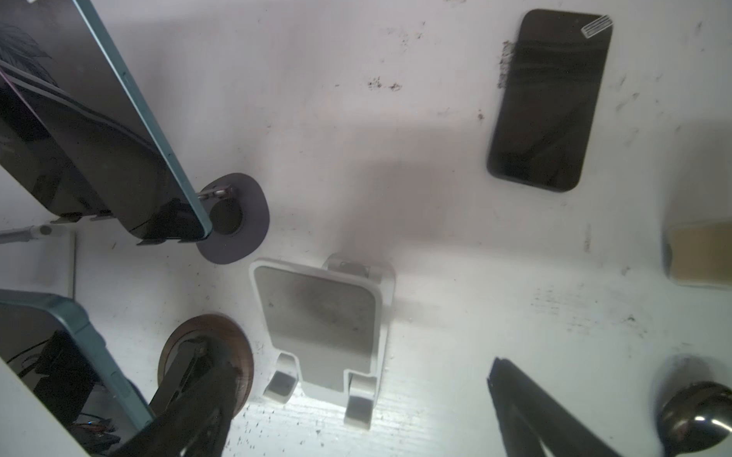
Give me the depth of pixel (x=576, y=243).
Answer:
213 millimetres.
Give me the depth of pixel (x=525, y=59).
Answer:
230 millimetres.
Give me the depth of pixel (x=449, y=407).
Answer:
213 millimetres.
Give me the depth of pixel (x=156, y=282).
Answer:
266 millimetres.
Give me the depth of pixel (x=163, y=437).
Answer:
64 millimetres.
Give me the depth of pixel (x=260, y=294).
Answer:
133 millimetres.
